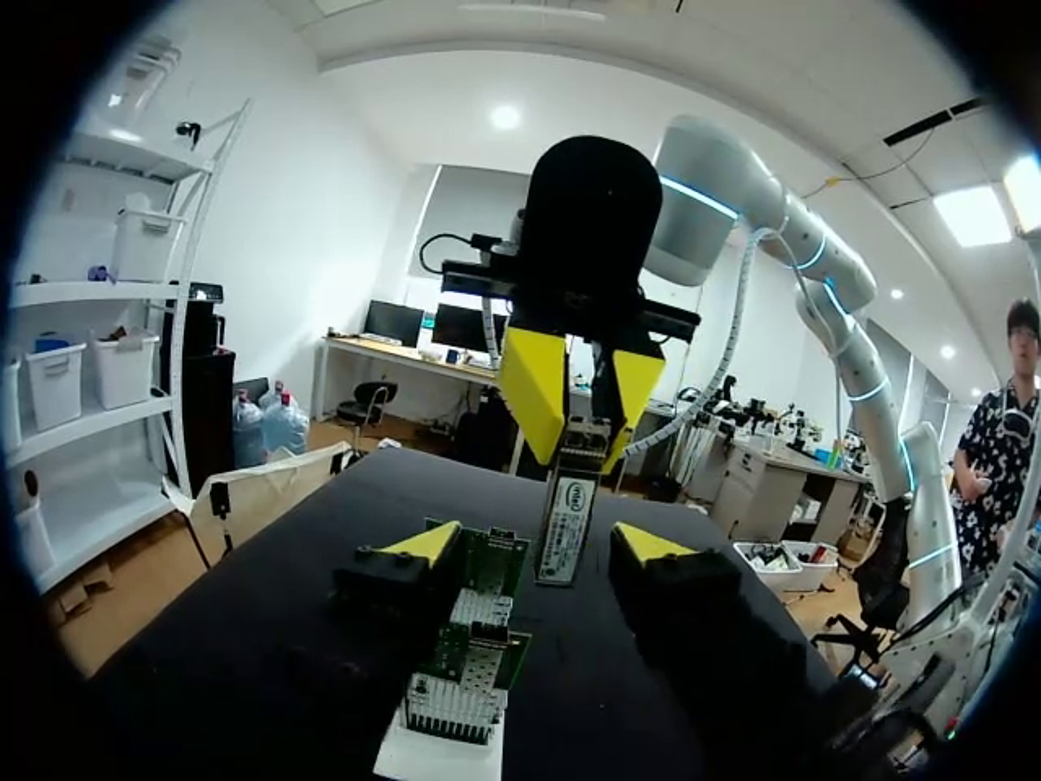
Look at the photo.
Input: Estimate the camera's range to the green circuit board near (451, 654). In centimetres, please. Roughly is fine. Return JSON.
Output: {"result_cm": 12}
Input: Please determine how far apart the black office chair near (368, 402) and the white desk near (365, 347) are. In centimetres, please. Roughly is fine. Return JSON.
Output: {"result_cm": 70}
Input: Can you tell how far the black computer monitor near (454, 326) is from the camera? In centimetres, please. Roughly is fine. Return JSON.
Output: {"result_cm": 273}
